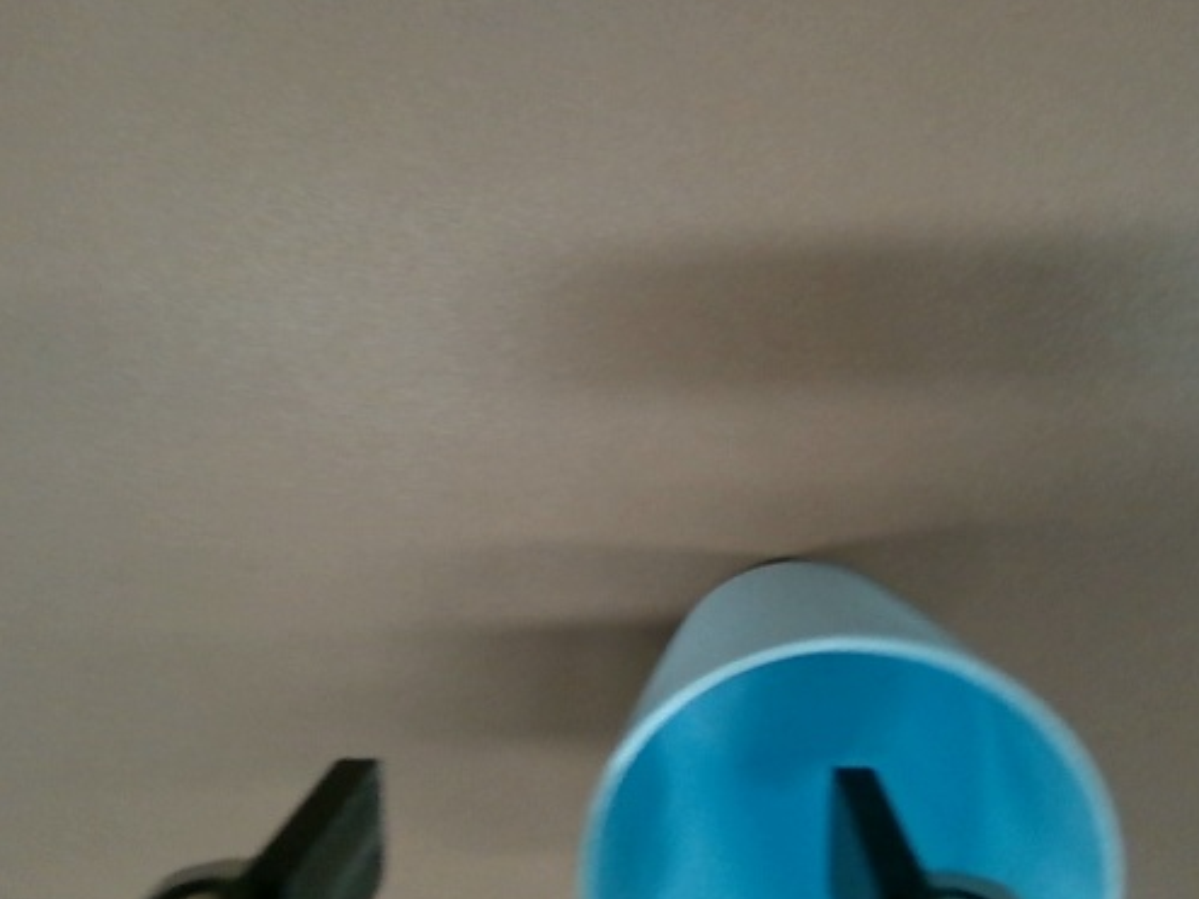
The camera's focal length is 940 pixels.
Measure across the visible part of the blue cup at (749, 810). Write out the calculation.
Physical size ≈ 7.7 cm
Edges: (582, 859), (1058, 720)
Apparent size = √((1058 - 582)² + (859 - 720)²) = 496 px
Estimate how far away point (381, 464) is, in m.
0.21
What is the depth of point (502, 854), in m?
0.22
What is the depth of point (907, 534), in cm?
20.9
